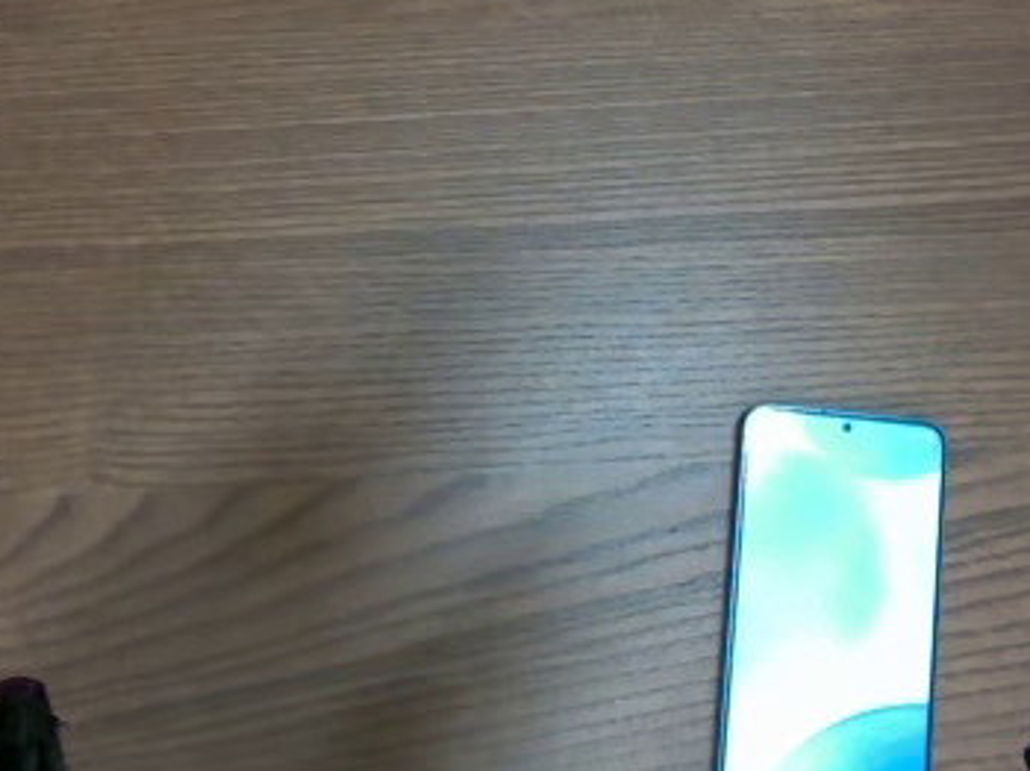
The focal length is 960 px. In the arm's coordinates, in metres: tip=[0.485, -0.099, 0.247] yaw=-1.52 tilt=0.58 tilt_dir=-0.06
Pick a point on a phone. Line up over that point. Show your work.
Phone: at (831, 631)
Going straight down, the gripper lands at: (468, 574)
Offset right in the image ≈ 0.129 m
Offset up in the image ≈ -0.020 m
Image right, in the arm's axes = (cos(yaw), sin(yaw)) = (cos(-1.52), sin(-1.52)) = (0.051, -0.999)
Image up, in the arm's axes = (-sin(yaw), cos(yaw)) = (0.999, 0.051)
Move = offset right × image right + offset up × image up = 0.129 × (0.051, -0.999) + (-0.020) × (0.999, 0.051) = (-0.013, -0.130) m
Target = tip + move = (0.485, -0.099) + (-0.013, -0.130) = (0.472, -0.229) m
Distance to move = √((-0.013)² + (-0.130)²) = 0.131 m
Lined up before moving (within 0.02 m)? 0.131 ≥ 0.02, so no
